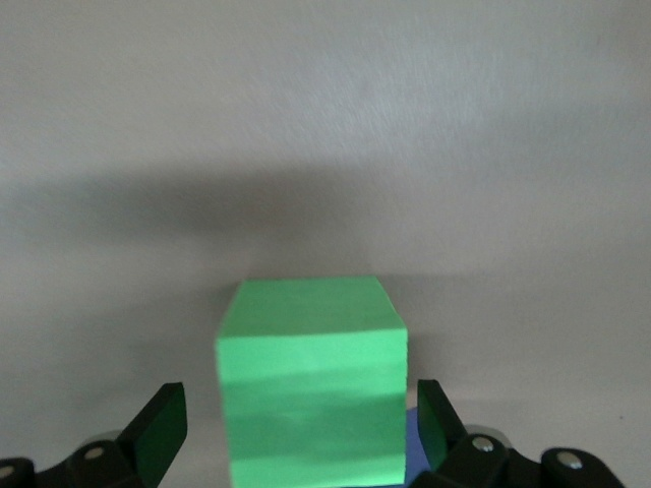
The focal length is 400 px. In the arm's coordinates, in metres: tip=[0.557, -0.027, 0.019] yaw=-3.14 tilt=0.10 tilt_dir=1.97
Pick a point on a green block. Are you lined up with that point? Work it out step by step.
Green block: pixel (310, 382)
Spot straight below the gripper: (302, 388)
Offset right in the picture ~ 0.003 m
Offset up in the picture ~ 0.027 m
Picture right, in the arm's axes = (cos(yaw), sin(yaw)) = (cos(-3.14), sin(-3.14)) = (-1.000, -0.002)
Picture up, in the arm's axes = (-sin(yaw), cos(yaw)) = (0.002, -1.000)
Move = offset right * picture right + offset up * picture up = 0.003 * (-1.000, -0.002) + 0.027 * (0.002, -1.000) = (-0.003, -0.027) m
New position = tip + move = (0.557, -0.027) + (-0.003, -0.027) = (0.554, -0.054) m
Distance to move = sqrt((-0.003)**2 + (-0.027)**2) = 0.027 m
Lined up (within 0.02 m)? 0.027 >= 0.02, so no
